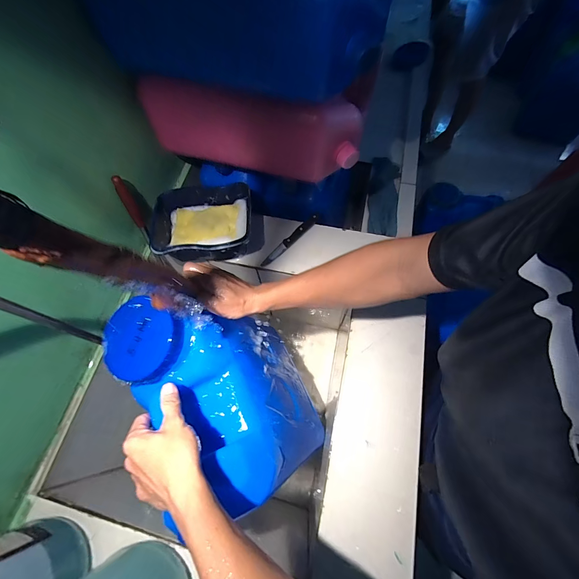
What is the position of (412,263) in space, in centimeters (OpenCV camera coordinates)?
(14.3, -3.0, 33.7)

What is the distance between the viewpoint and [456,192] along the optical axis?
1.228m

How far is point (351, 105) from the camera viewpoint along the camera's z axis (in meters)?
0.506

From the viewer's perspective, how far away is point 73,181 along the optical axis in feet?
1.487

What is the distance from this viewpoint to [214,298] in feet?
1.416

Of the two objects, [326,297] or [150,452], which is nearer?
[150,452]

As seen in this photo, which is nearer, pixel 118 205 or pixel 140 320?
pixel 140 320

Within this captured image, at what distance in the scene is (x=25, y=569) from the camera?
0.349 m

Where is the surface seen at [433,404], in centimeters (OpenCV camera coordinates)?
(26.4, 21.1, 52.8)

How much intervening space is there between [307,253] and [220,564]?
0.502 meters

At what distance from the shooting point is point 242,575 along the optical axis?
23.3cm

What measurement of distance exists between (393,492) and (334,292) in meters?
0.341

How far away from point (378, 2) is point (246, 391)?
22.83 inches

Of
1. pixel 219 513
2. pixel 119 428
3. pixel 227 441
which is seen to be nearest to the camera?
pixel 219 513

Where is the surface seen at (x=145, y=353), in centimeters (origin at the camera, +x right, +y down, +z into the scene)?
(-19.9, 8.9, 39.9)

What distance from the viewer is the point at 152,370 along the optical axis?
390 mm

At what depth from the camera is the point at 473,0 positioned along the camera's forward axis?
1.246 m

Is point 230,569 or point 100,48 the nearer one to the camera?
point 230,569

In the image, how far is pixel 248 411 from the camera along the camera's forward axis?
1.377 ft

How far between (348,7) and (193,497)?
58.6 centimetres

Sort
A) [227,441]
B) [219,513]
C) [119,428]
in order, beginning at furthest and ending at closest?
[119,428] → [227,441] → [219,513]

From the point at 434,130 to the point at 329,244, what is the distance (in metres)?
1.732

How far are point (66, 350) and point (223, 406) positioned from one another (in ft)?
1.045
